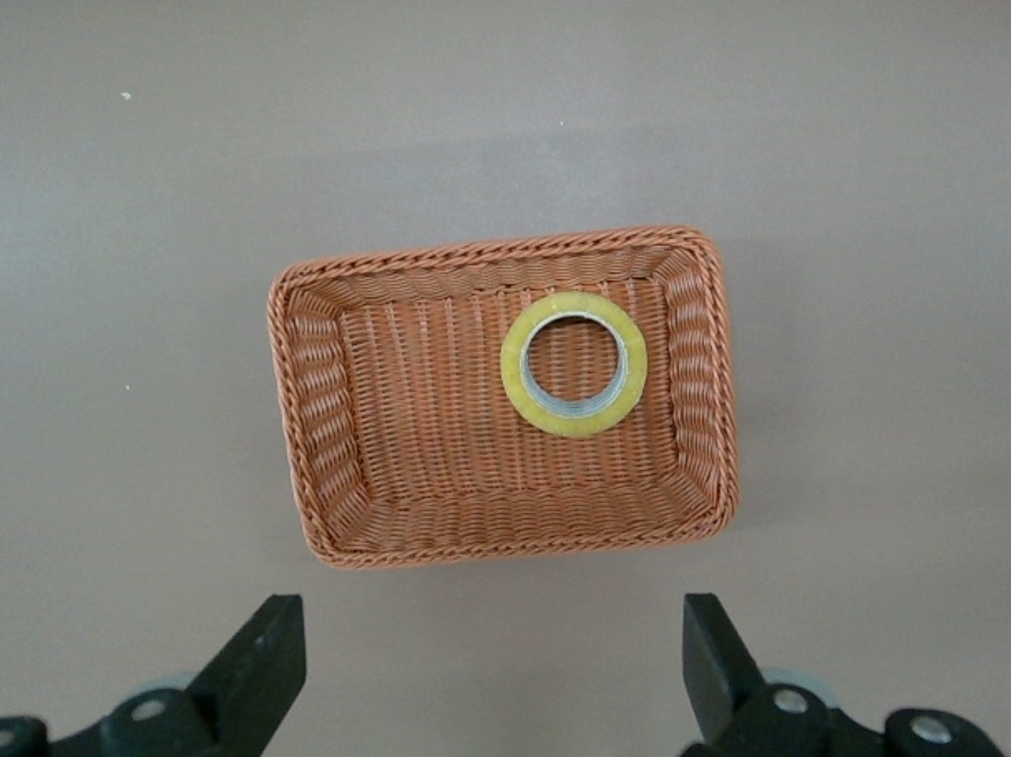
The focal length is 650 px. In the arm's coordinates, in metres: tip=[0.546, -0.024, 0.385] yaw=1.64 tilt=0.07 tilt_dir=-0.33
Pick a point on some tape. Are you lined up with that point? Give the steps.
Tape: pixel (512, 371)
Spot straight below the gripper: (537, 370)
Gap right in the image ≈ -0.017 m
Gap up in the image ≈ 0.008 m
Image right, in the arm's axes = (cos(yaw), sin(yaw)) = (cos(1.64), sin(1.64)) = (-0.069, 0.998)
Image up, in the arm's axes = (-sin(yaw), cos(yaw)) = (-0.998, -0.069)
Move = gap right × image right + gap up × image up = -0.017 × (-0.069, 0.998) + 0.008 × (-0.998, -0.069) = (-0.007, -0.018) m
New position = tip + move = (0.546, -0.024) + (-0.007, -0.018) = (0.539, -0.042) m
Length of the move = √((-0.007)² + (-0.018)²) = 0.019 m
Lined up (within 0.02 m)? 0.019 < 0.02, so yes
